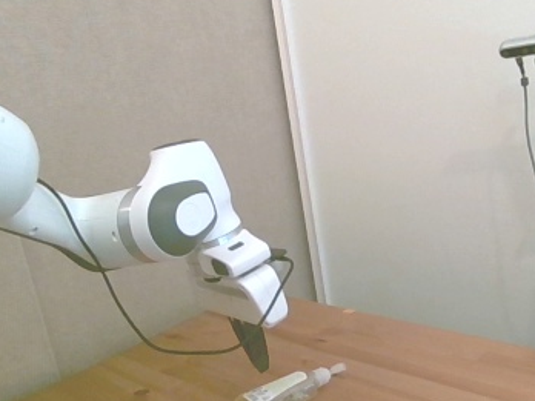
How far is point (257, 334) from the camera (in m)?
0.87
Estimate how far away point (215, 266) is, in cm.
78.4
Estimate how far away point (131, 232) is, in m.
0.70
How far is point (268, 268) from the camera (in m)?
0.79
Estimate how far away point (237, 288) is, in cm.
80.9
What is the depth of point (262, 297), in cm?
77.4
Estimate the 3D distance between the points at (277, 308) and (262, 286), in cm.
3.6
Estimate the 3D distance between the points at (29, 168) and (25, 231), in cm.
15.1
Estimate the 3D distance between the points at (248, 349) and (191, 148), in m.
0.30
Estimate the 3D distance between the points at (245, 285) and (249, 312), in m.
0.06
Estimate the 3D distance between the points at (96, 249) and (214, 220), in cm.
14.3
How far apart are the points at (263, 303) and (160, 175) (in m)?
0.20
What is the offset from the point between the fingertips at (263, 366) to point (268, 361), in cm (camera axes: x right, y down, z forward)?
0.7, -0.8, -0.4
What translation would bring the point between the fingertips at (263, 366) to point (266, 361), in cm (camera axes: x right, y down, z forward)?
0.5, -0.8, -0.6
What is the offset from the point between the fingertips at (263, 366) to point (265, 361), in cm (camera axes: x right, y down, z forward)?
0.3, -0.9, -0.8
